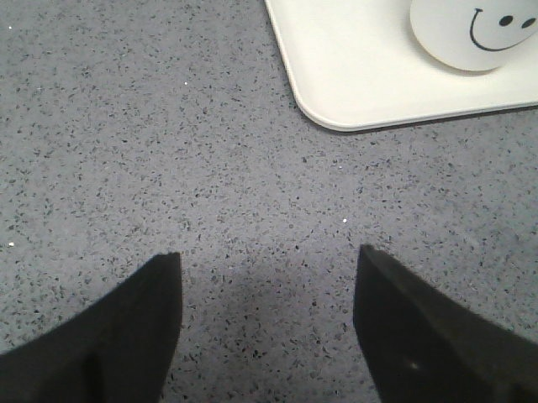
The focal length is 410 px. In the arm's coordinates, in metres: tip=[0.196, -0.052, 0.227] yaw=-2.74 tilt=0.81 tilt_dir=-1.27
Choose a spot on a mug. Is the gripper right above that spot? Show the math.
Mug: at (473, 35)
Going straight down, the gripper lands at: (237, 340)
Offset right in the image ≈ 0.138 m
Offset up in the image ≈ 0.184 m
Image right, in the arm's axes = (cos(yaw), sin(yaw)) = (cos(-2.74), sin(-2.74)) = (-0.920, -0.391)
Image up, in the arm's axes = (-sin(yaw), cos(yaw)) = (0.391, -0.920)
Move = offset right * image right + offset up * image up = 0.138 * (-0.920, -0.391) + 0.184 * (0.391, -0.920) = (-0.055, -0.223) m
Goal = tip + move = (0.196, -0.052) + (-0.055, -0.223) = (0.141, -0.275) m
Distance to move = sqrt((-0.055)^2 + (-0.223)^2) = 0.230 m
Lined up (within 0.02 m)? 0.230 >= 0.02, so no
